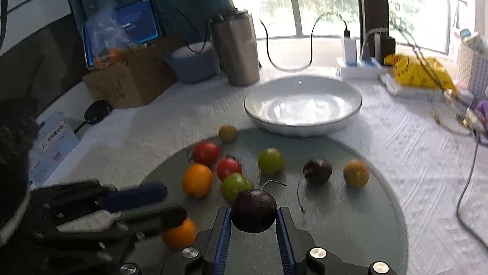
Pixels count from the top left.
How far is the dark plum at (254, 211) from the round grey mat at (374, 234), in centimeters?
around 11.7 centimeters
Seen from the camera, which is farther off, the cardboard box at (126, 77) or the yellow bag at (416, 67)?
the cardboard box
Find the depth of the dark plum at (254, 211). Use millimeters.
around 112 millimeters
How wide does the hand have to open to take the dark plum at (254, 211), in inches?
around 1.0 inches
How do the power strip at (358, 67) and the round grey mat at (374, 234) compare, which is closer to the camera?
the round grey mat
